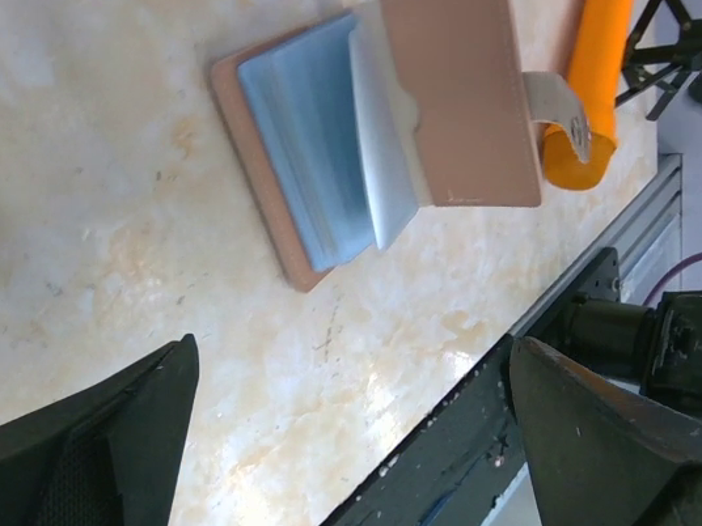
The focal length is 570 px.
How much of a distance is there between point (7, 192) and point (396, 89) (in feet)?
0.536

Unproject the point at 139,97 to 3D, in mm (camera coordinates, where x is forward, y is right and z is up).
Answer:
(201, -75, 58)

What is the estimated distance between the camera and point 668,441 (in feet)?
0.260

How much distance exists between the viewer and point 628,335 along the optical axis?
0.418 metres

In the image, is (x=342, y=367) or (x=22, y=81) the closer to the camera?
(x=22, y=81)

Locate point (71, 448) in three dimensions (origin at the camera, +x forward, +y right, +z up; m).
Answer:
(0.082, -0.041, -0.027)

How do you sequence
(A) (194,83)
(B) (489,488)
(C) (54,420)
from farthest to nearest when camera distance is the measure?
1. (B) (489,488)
2. (A) (194,83)
3. (C) (54,420)

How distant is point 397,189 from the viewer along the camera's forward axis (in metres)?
0.272

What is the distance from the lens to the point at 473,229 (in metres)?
0.365

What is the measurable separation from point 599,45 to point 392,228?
0.800 ft

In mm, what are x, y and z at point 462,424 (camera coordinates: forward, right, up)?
(380, 76, -110)

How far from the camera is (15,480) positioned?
0.068 meters

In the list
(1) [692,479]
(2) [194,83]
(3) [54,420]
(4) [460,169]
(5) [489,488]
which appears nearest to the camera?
(1) [692,479]

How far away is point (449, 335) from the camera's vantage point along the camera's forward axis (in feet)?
1.181

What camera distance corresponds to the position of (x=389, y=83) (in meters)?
0.259

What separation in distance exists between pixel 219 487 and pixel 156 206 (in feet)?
0.413

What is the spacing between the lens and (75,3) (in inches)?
7.19

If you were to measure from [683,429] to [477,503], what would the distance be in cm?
35.0

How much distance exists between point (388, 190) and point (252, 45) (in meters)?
0.086

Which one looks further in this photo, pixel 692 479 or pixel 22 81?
pixel 22 81

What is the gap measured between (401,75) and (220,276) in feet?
0.395

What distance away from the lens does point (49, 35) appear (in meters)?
0.178

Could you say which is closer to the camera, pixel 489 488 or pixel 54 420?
pixel 54 420
